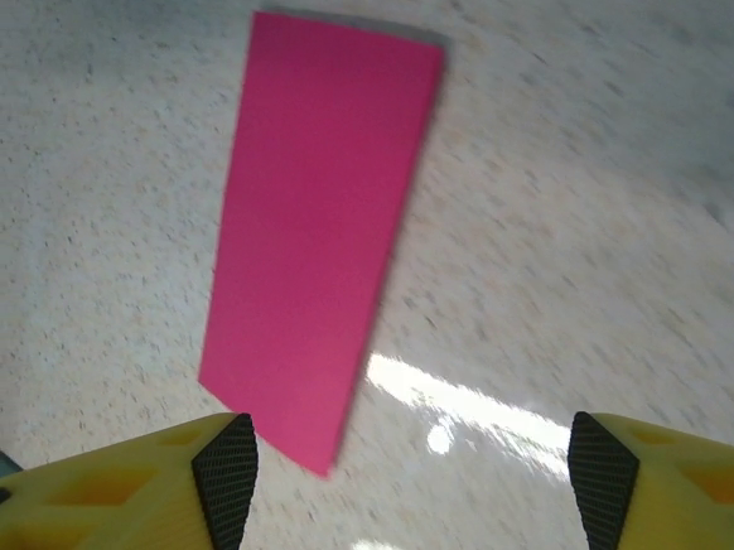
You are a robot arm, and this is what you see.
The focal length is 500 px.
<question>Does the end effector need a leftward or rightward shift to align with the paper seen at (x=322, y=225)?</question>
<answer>left</answer>
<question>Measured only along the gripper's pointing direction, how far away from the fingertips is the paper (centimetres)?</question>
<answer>around 13.1 cm</answer>
